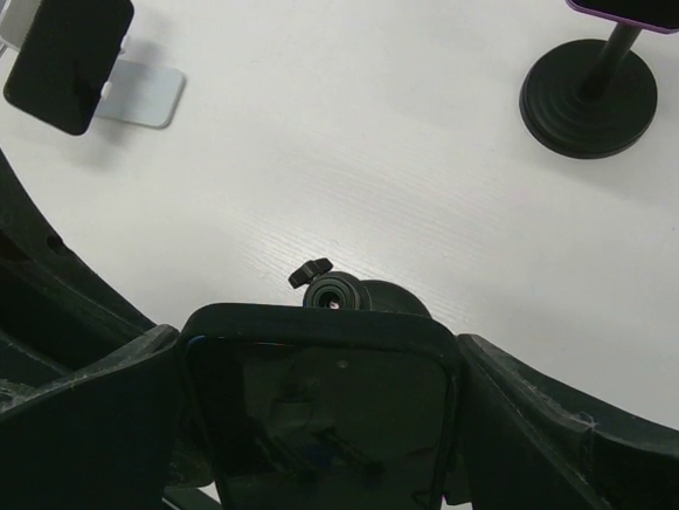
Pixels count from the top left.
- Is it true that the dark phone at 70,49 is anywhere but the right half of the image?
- Yes.
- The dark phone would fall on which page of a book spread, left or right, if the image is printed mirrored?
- Right.
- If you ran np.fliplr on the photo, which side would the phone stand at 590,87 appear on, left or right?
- Left.
